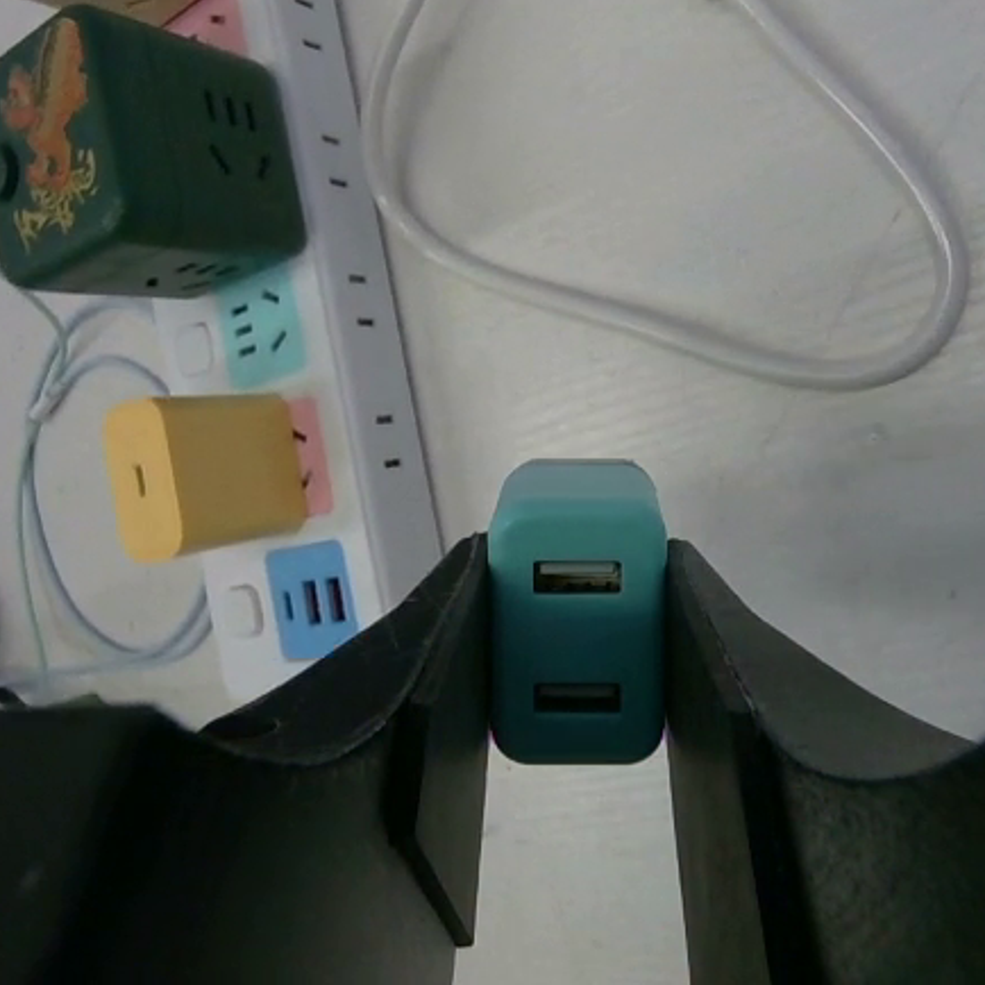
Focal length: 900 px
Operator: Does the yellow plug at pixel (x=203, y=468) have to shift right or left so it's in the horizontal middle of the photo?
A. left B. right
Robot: B. right
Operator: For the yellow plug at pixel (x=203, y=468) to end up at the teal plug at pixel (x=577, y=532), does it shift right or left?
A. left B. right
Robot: B. right
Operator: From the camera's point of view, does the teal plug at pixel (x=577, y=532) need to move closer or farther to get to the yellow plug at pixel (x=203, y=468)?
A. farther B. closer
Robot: A. farther
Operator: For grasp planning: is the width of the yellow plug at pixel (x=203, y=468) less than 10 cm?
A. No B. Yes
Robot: B. Yes
